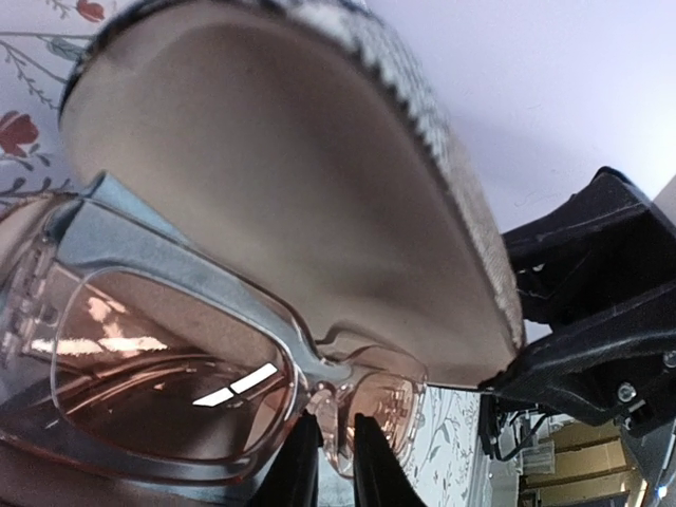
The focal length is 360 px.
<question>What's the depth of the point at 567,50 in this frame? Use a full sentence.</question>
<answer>The camera sees the point at 567,50 at a depth of 427 millimeters.</answer>
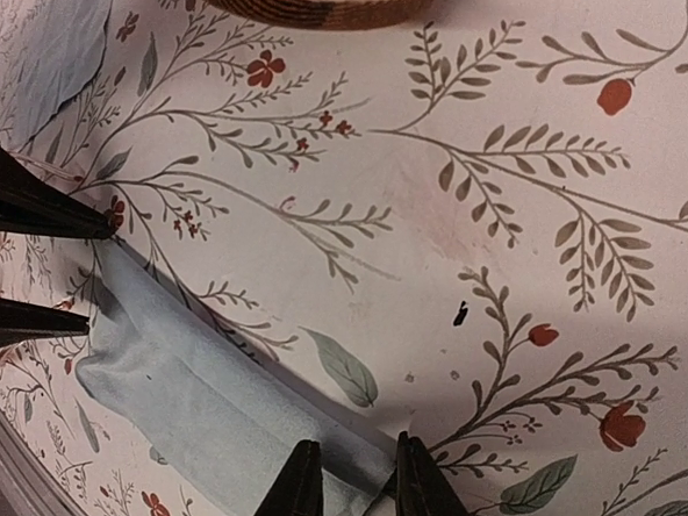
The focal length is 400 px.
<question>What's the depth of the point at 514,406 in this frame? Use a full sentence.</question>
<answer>The camera sees the point at 514,406 at a depth of 85 millimeters.</answer>
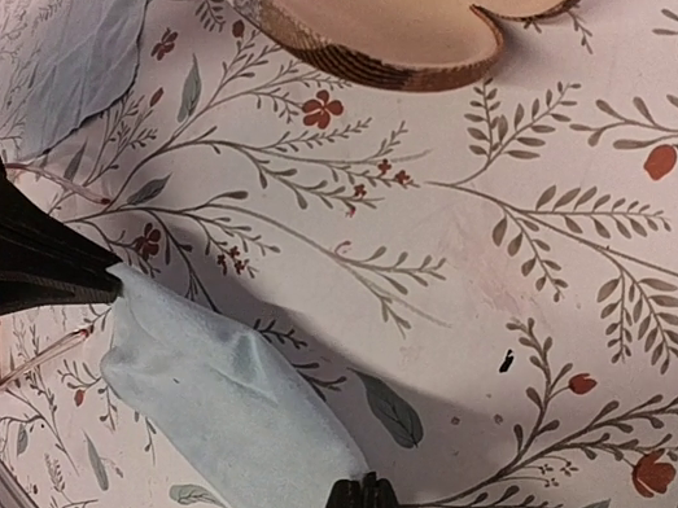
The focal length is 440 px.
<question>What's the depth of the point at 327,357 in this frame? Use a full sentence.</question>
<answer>The camera sees the point at 327,357 at a depth of 127 millimeters.</answer>
